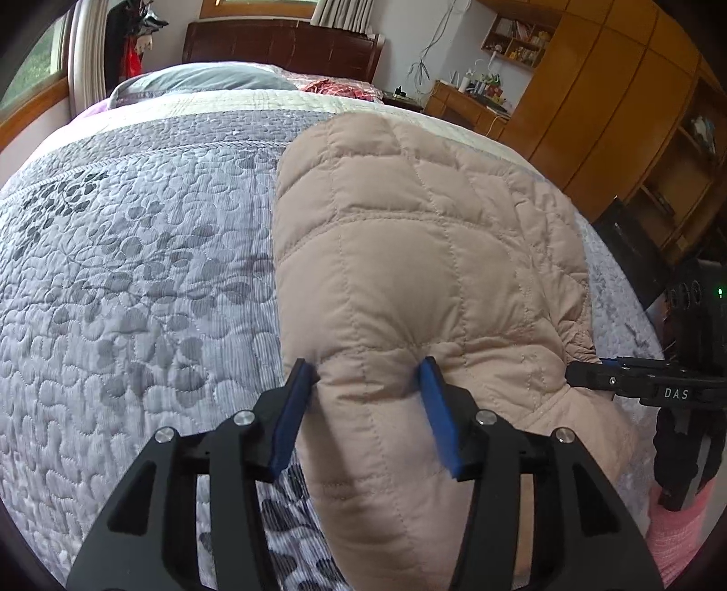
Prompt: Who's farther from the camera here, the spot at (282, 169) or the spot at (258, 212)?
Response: spot at (258, 212)

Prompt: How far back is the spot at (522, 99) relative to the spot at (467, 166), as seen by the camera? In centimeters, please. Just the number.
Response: 121.5

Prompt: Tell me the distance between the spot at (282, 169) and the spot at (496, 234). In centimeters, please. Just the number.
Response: 15.9

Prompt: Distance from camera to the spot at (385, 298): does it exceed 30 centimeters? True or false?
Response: false

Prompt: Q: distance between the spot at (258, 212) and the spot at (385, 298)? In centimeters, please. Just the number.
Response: 16.6

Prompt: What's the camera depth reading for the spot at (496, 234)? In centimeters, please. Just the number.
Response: 16.2

